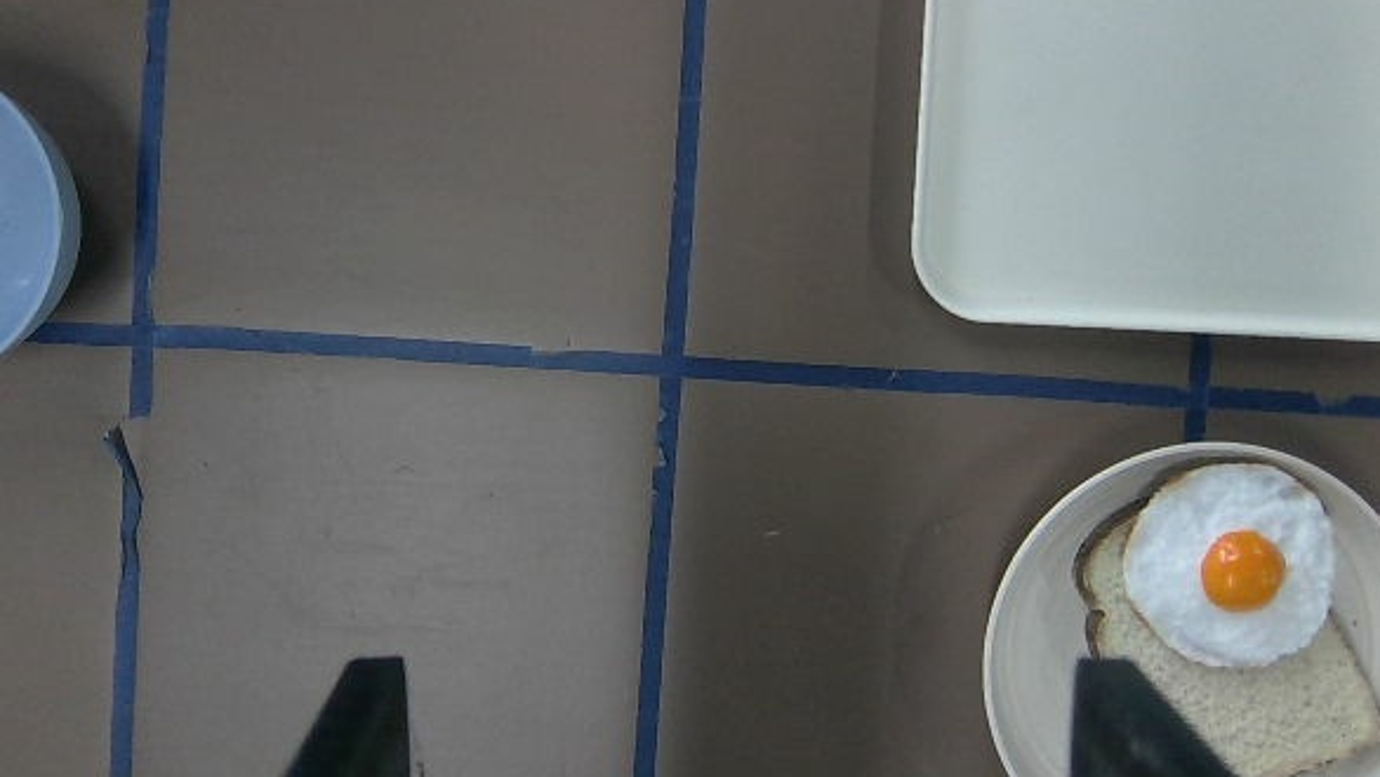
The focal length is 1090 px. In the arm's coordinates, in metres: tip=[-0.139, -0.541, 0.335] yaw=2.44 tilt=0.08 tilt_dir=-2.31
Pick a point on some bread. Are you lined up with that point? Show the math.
Bread: at (1282, 719)
Spot straight below the gripper: (672, 400)
Error right in the image ≈ 0.268 m
Error up in the image ≈ -0.142 m
Image right, in the arm's axes = (cos(yaw), sin(yaw)) = (cos(2.44), sin(2.44)) = (-0.764, 0.645)
Image up, in the arm's axes = (-sin(yaw), cos(yaw)) = (-0.645, -0.764)
Move = error right × image right + error up × image up = 0.268 × (-0.764, 0.645) + (-0.142) × (-0.645, -0.764) = (-0.113, 0.281) m
Target = tip + move = (-0.139, -0.541) + (-0.113, 0.281) = (-0.252, -0.260) m
Length of the move = √((-0.113)² + 0.281²) = 0.303 m
Lined up (within 0.02 m)? 0.303 ≥ 0.02, so no
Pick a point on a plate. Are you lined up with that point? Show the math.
Plate: at (1035, 629)
Spot straight below the gripper: (672, 400)
Error right in the image ≈ 0.164 m
Error up in the image ≈ -0.106 m
Image right, in the arm's axes = (cos(yaw), sin(yaw)) = (cos(2.44), sin(2.44)) = (-0.764, 0.645)
Image up, in the arm's axes = (-sin(yaw), cos(yaw)) = (-0.645, -0.764)
Move = error right × image right + error up × image up = 0.164 × (-0.764, 0.645) + (-0.106) × (-0.645, -0.764) = (-0.057, 0.187) m
Target = tip + move = (-0.139, -0.541) + (-0.057, 0.187) = (-0.196, -0.354) m
Length of the move = √((-0.057)² + 0.187²) = 0.195 m
Lined up (within 0.02 m)? 0.195 ≥ 0.02, so no
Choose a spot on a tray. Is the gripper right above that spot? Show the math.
Tray: at (1155, 111)
Spot straight below the gripper: (672, 400)
Error right in the image ≈ 0.221 m
Error up in the image ≈ 0.129 m
Image right, in the arm's axes = (cos(yaw), sin(yaw)) = (cos(2.44), sin(2.44)) = (-0.764, 0.645)
Image up, in the arm's axes = (-sin(yaw), cos(yaw)) = (-0.645, -0.764)
Move = error right × image right + error up × image up = 0.221 × (-0.764, 0.645) + 0.129 × (-0.645, -0.764) = (-0.252, 0.044) m
Target = tip + move = (-0.139, -0.541) + (-0.252, 0.044) = (-0.391, -0.497) m
Length of the move = √((-0.252)² + 0.044²) = 0.256 m
Lined up (within 0.02 m)? 0.256 ≥ 0.02, so no
